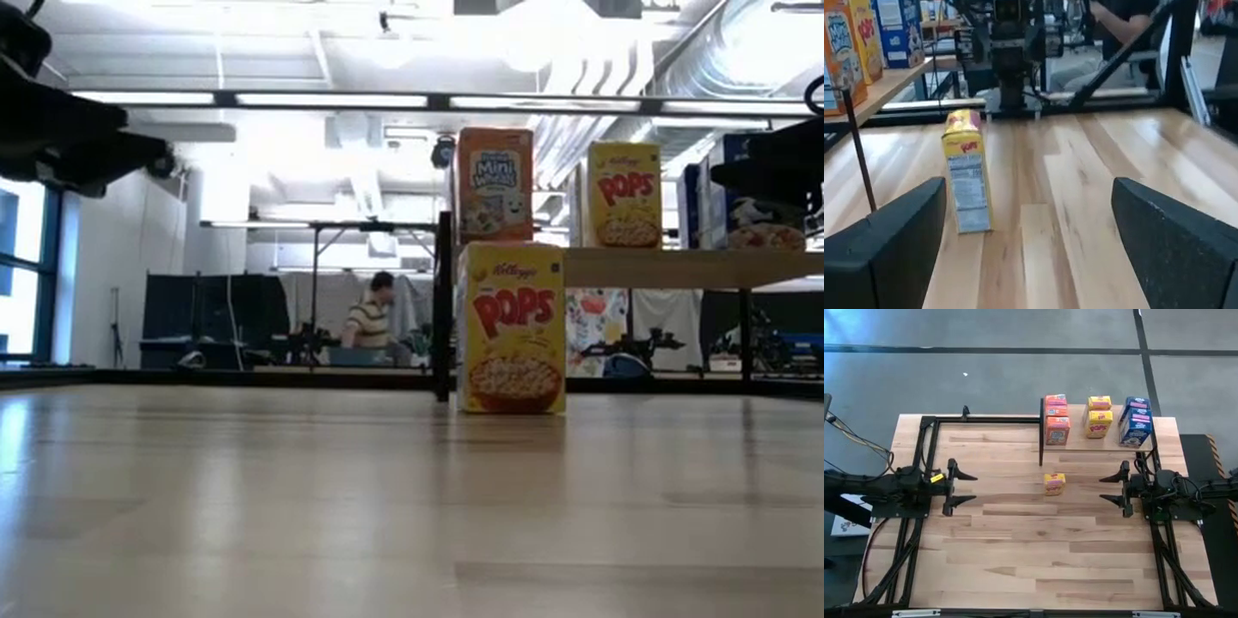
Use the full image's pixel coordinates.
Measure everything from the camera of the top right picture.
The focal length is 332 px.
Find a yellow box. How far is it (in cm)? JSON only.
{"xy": [966, 170], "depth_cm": 34.7}
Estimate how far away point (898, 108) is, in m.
0.82
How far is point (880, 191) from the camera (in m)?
0.49
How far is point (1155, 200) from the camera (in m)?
0.09
